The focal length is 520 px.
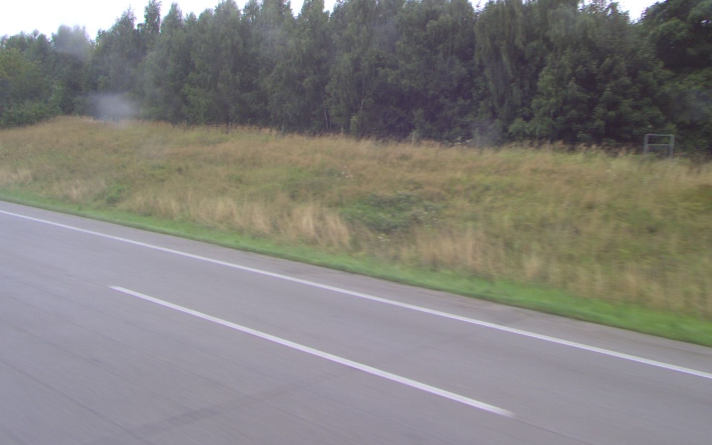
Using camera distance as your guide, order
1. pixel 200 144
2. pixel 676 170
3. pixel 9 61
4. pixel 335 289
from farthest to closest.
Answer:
pixel 9 61 > pixel 200 144 > pixel 676 170 > pixel 335 289

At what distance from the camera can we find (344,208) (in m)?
21.0

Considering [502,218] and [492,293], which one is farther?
[502,218]

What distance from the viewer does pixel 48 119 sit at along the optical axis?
5549cm

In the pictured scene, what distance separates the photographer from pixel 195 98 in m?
49.3

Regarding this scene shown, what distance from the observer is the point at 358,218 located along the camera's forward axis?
1956 centimetres

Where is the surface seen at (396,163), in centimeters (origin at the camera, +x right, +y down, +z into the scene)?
(205, -284, 2597)

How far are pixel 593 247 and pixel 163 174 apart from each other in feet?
73.8

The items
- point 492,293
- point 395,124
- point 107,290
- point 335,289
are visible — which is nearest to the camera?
point 107,290

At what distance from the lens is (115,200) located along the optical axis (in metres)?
27.1

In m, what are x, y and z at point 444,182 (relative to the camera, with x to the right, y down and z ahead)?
(3.78, -1.62, 21.72)

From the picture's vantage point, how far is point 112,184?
29336mm

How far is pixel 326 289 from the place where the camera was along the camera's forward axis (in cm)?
1011

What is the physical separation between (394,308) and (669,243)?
10962 mm

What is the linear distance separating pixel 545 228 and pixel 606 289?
3.84 m

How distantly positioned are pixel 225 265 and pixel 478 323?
6.04m

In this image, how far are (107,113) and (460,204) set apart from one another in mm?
58630

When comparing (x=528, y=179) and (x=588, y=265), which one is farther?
(x=528, y=179)

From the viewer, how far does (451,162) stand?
978 inches

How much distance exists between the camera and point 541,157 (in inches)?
909

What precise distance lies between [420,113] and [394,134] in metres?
4.31

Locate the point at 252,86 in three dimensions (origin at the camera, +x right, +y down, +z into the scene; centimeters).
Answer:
(-1003, -1271, 5122)

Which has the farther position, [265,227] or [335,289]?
[265,227]
